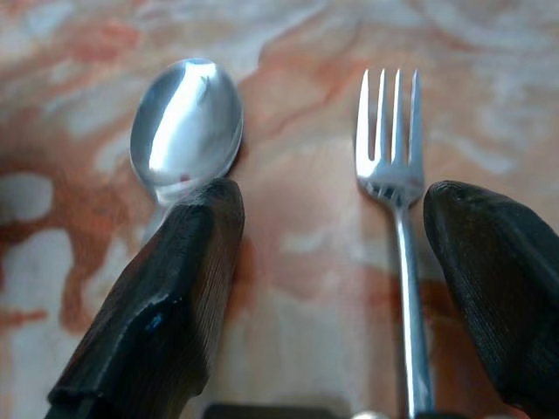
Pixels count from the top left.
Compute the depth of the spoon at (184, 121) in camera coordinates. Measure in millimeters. 125
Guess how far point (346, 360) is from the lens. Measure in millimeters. 85
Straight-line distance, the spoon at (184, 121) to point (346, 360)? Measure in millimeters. 93
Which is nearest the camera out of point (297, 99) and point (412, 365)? point (412, 365)
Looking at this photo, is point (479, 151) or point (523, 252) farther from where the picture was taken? point (479, 151)
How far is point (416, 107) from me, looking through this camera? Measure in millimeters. 131
